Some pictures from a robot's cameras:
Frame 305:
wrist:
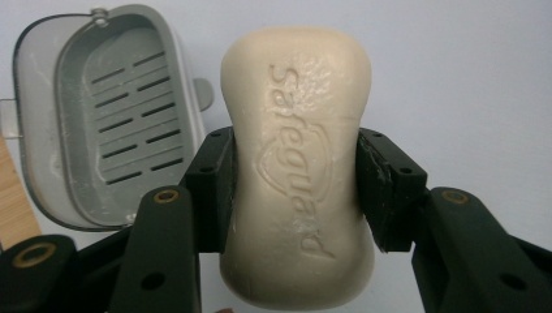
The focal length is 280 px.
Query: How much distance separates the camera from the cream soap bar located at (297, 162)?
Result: roughly 8.1 cm
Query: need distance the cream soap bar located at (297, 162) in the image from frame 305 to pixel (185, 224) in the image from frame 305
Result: roughly 3.5 cm
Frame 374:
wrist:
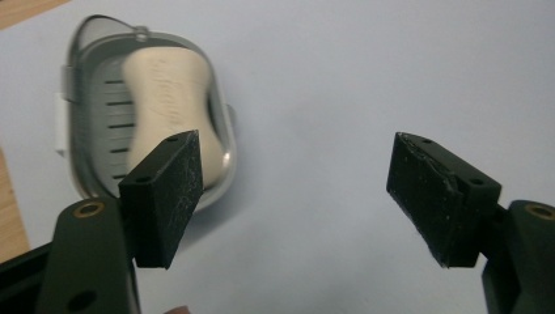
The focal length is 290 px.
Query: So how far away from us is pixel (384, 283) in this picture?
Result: roughly 17.5 cm
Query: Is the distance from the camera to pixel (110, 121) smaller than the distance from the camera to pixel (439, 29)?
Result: yep
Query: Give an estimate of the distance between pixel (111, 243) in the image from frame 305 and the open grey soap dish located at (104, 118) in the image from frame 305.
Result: roughly 12.6 cm
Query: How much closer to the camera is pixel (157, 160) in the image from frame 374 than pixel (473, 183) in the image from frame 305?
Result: 11.0 cm
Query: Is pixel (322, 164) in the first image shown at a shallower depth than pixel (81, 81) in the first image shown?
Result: yep
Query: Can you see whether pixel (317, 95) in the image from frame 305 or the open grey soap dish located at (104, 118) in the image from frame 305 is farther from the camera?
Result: the open grey soap dish located at (104, 118) in the image from frame 305
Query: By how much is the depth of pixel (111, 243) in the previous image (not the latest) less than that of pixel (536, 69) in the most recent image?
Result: 15.5 cm
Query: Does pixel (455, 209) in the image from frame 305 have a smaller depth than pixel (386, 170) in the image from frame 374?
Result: yep
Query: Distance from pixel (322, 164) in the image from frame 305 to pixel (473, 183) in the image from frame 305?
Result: roughly 16.6 cm
